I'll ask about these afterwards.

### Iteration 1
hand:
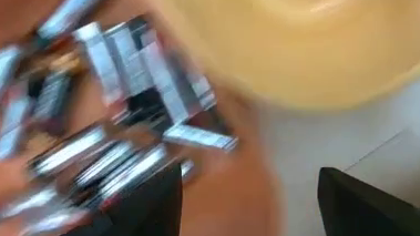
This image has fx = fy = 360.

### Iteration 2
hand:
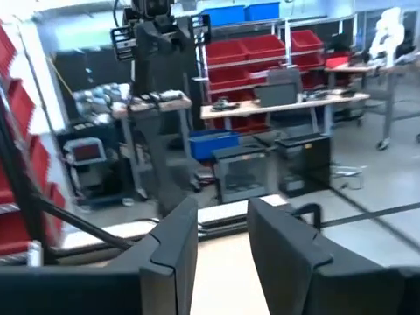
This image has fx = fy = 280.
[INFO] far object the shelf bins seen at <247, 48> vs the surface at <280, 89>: the shelf bins seen at <247, 48>
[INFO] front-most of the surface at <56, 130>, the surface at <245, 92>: the surface at <56, 130>
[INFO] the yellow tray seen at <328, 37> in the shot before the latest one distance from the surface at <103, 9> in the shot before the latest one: 10 cm
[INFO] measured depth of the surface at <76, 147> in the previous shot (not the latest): 18 cm
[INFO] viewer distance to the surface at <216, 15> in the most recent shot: 370 cm
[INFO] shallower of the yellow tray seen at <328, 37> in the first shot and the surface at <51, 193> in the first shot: the yellow tray seen at <328, 37> in the first shot
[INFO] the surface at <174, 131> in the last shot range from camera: 334 cm
